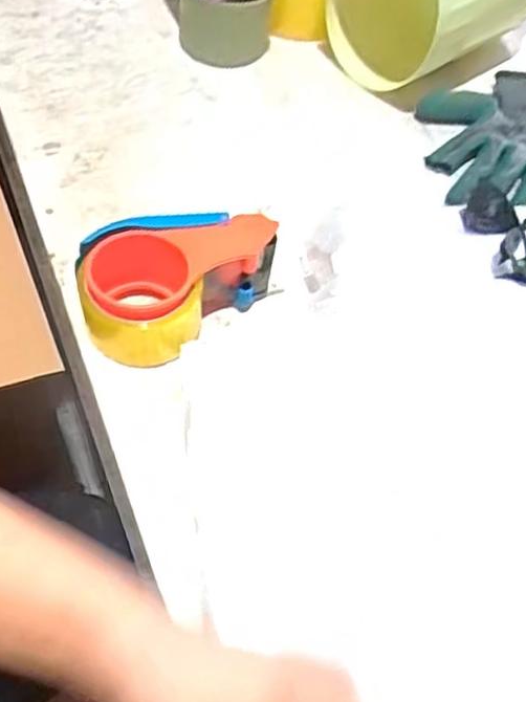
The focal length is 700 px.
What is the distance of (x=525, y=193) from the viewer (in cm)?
70.6

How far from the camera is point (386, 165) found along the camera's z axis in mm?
731

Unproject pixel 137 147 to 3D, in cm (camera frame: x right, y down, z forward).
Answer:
(-12.2, -18.8, 70.0)

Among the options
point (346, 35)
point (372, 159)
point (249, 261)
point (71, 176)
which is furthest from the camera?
point (346, 35)

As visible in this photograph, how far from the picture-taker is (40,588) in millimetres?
262

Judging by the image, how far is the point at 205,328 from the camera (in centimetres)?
58.1

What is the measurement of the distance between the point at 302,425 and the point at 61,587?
0.317 m

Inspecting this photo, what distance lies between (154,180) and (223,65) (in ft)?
0.649

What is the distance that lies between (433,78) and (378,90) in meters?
0.059

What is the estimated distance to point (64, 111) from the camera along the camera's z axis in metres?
0.722

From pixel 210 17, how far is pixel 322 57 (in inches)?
4.89

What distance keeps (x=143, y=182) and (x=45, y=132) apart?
0.111 metres

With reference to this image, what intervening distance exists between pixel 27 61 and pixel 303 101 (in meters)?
0.283

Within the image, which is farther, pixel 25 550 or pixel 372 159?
pixel 372 159

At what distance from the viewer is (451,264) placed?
60.1 cm

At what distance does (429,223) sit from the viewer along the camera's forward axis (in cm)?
65.0

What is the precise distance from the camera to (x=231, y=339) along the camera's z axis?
0.579 metres

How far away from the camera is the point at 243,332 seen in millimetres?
580

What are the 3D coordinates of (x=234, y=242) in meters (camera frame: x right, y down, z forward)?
(-0.024, -0.078, 0.552)

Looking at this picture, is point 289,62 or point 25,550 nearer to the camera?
point 25,550

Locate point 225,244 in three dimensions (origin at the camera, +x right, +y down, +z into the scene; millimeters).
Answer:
(-30, -77, 551)

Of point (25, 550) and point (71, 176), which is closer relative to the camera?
point (25, 550)

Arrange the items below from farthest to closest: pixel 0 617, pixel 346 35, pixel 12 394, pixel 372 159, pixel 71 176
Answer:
pixel 12 394 > pixel 346 35 > pixel 372 159 > pixel 71 176 > pixel 0 617
